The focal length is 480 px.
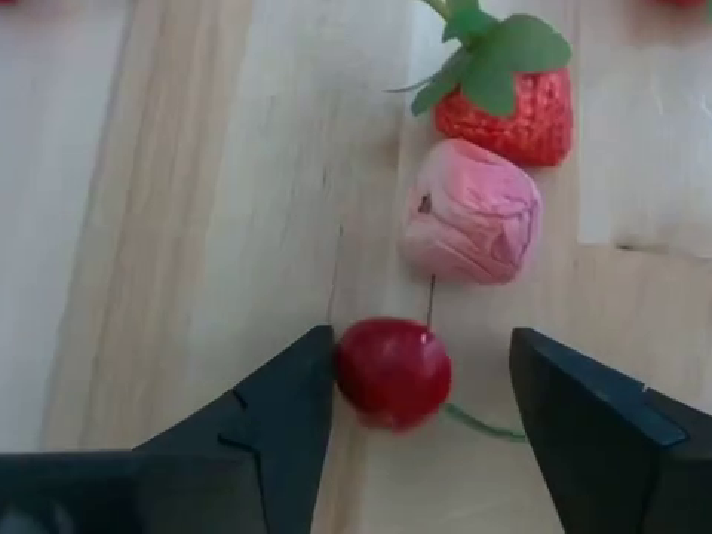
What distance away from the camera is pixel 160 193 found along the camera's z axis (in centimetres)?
12.2

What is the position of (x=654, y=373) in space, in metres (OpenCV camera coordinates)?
(0.074, 0.026, 0.113)

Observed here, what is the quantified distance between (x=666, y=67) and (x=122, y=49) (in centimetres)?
14.9

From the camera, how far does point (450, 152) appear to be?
103 mm

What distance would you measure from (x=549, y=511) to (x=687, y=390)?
0.046 meters

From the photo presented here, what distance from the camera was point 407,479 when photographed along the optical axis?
0.107 metres

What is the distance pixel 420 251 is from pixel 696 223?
8.0 cm

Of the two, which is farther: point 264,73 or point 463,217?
point 264,73

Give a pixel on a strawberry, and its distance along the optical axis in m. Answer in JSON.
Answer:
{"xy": [511, 95], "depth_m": 0.096}

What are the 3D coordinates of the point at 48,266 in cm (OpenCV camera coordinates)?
(-7.2, 0.0, 11.8)

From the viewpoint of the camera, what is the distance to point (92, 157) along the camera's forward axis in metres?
0.124

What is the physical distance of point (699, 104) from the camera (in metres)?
0.128

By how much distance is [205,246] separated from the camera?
0.119 meters

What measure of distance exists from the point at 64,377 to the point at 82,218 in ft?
0.123

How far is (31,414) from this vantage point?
11.1 cm

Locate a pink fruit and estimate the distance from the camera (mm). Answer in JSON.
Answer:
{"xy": [473, 214], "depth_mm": 98}

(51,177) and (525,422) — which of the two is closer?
(525,422)

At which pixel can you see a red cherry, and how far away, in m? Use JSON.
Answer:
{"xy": [392, 371], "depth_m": 0.095}

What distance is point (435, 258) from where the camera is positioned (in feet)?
0.340
